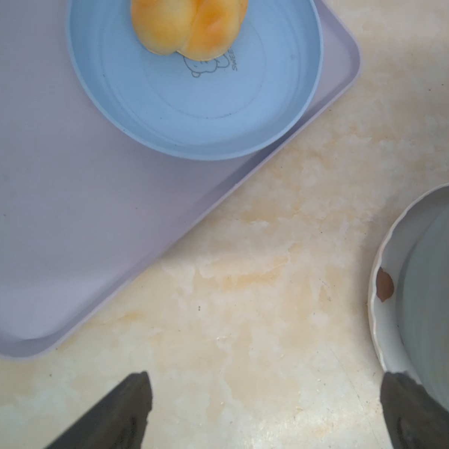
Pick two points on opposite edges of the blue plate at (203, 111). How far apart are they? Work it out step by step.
Physical size: about 18.2 cm
Edges: (80, 80), (318, 80)
Size in pixels = 318 - 80 = 238 px
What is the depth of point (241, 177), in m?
0.215
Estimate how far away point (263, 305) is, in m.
0.210
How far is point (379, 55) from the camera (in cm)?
25.0
